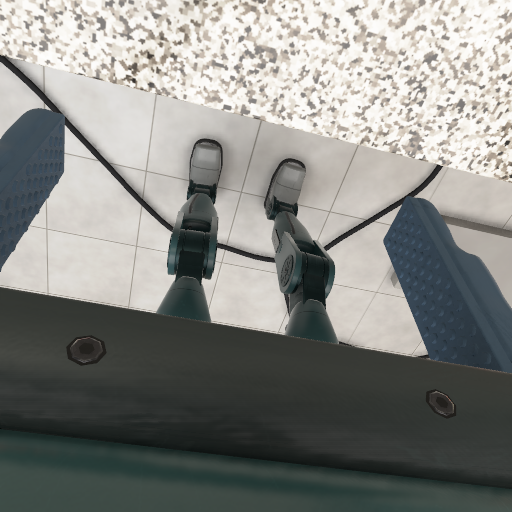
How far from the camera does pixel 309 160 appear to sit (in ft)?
4.58

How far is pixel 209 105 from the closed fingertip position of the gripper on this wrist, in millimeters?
221

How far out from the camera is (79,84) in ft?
4.09

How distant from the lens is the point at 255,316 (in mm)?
1809

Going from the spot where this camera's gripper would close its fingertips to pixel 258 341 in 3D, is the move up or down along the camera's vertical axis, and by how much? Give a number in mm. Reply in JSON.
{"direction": "down", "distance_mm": 36}

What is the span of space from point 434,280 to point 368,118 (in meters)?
0.26

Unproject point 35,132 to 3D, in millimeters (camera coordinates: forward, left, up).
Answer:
(122, 59, 33)

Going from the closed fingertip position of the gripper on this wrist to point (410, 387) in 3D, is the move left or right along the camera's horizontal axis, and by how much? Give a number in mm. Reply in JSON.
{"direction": "right", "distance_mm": 28}

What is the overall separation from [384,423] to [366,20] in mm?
320

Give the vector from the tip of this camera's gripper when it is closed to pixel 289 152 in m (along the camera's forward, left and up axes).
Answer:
(1.229, -0.106, 0.288)

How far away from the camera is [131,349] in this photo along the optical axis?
6.0 centimetres

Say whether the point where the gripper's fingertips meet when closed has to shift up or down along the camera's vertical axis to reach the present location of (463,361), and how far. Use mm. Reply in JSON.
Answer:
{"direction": "down", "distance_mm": 49}

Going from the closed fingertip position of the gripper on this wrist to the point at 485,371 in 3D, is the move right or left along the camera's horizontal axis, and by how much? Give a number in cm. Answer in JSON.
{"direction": "right", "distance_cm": 4.3}

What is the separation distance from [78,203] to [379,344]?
4.259ft

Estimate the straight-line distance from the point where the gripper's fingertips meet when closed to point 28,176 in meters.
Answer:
0.06

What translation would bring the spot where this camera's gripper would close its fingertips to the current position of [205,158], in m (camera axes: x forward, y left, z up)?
(1.181, 0.142, 0.260)

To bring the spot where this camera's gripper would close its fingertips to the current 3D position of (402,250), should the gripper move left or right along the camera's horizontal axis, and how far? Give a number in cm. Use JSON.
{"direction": "right", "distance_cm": 5.3}

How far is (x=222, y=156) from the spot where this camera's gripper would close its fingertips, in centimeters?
125.1

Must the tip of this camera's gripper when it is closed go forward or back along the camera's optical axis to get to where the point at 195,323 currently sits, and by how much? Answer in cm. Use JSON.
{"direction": "back", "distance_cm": 8.4}

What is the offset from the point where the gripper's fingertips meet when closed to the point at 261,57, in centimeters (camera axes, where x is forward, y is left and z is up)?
(17.9, -0.9, 11.9)
